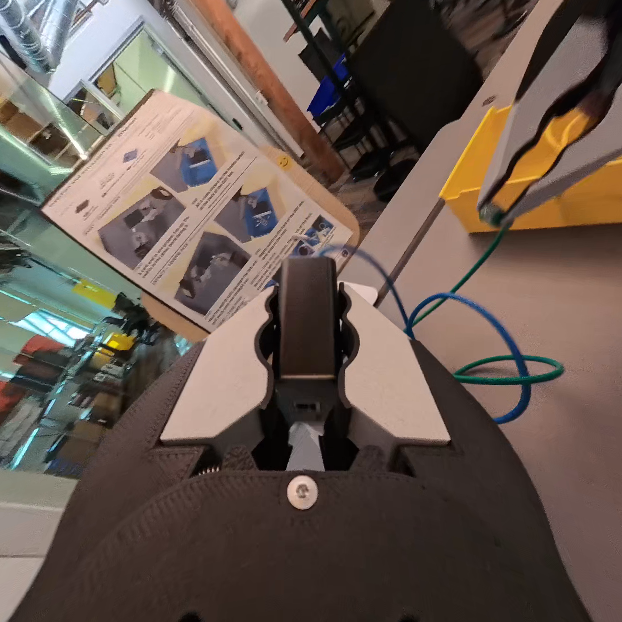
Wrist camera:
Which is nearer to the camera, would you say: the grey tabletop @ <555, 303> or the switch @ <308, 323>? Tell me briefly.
It's the switch.
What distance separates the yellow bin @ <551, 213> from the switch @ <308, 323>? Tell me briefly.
It comes to 0.437 meters.
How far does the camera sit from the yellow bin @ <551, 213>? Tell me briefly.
Depth: 0.358 meters.
